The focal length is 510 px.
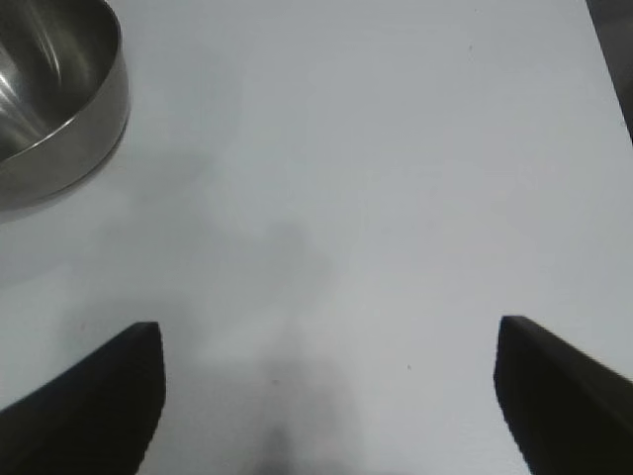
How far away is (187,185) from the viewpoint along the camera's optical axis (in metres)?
0.389

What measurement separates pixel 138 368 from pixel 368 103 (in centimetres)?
36.6

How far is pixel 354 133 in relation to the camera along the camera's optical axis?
0.417 m

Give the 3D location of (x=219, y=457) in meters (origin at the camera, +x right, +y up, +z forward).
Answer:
(-0.056, -0.129, 0.286)

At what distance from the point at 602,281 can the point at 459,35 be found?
26.8 centimetres

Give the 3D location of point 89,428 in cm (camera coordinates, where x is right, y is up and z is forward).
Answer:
(-3.9, -3.5, 8.8)

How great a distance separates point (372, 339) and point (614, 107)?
298 millimetres

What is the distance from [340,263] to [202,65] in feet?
0.780

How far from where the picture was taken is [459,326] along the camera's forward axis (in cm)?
32.8

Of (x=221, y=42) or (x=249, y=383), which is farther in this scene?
(x=221, y=42)

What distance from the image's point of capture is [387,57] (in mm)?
469

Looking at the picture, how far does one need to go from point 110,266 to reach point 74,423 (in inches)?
11.38

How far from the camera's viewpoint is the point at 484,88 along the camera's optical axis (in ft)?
1.462

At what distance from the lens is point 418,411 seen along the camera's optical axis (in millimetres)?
300

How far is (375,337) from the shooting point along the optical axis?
1.061ft

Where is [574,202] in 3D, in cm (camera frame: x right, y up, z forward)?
(18.8, 1.8, 37.9)

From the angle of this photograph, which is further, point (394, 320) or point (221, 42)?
point (221, 42)

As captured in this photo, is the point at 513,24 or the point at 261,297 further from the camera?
the point at 513,24

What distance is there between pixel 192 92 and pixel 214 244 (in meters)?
0.159

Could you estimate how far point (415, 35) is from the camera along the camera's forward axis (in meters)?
0.488

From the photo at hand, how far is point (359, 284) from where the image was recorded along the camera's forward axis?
1.126 ft
